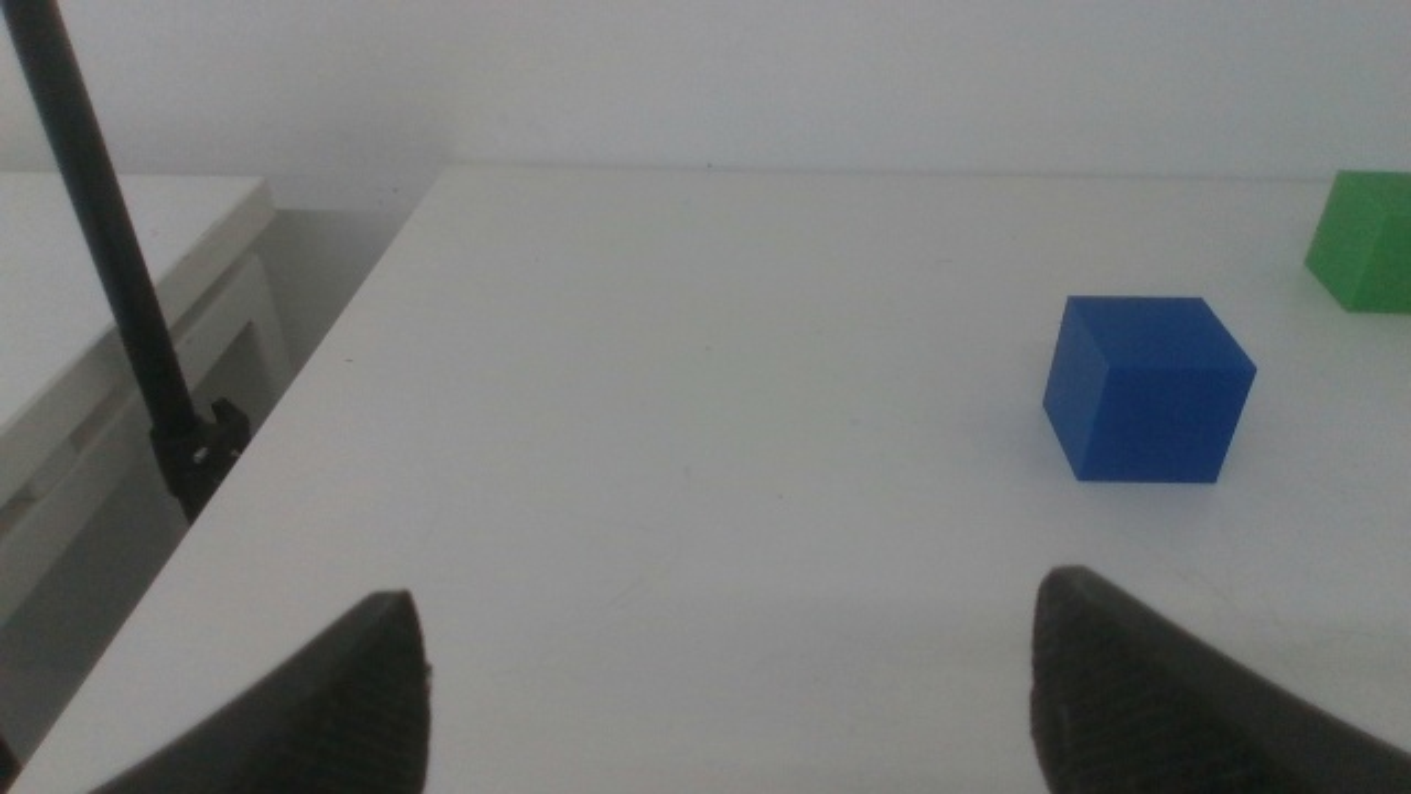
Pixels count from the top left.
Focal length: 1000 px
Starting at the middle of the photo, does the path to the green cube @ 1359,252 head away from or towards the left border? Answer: Away from.
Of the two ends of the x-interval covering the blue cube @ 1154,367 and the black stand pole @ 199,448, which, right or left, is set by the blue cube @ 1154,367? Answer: Right.
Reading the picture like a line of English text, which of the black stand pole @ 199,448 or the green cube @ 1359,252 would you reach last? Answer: The green cube.
